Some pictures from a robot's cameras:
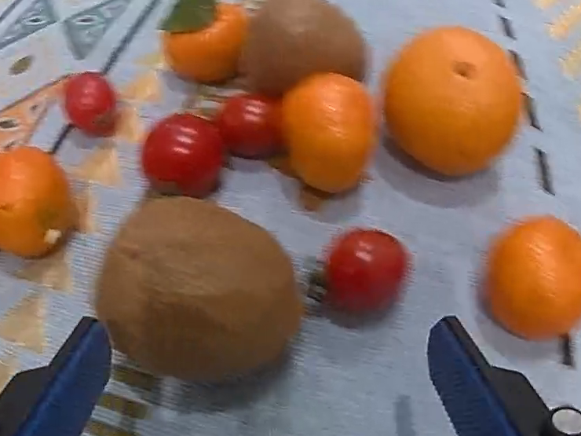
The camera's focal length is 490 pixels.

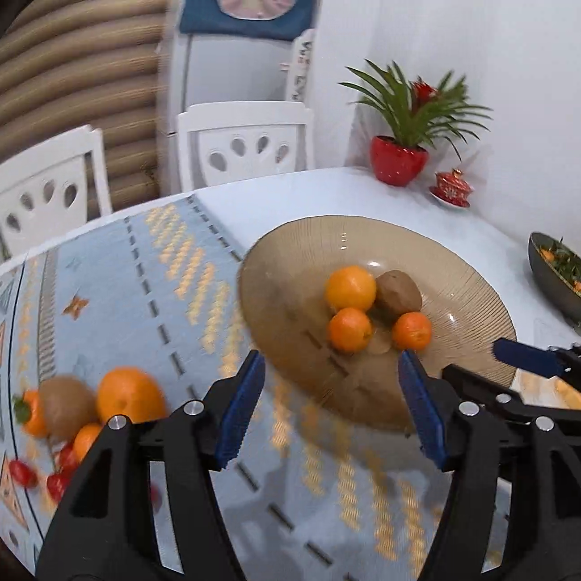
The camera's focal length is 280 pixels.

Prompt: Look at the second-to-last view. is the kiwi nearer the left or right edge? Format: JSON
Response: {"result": "left"}

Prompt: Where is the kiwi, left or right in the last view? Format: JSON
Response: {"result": "right"}

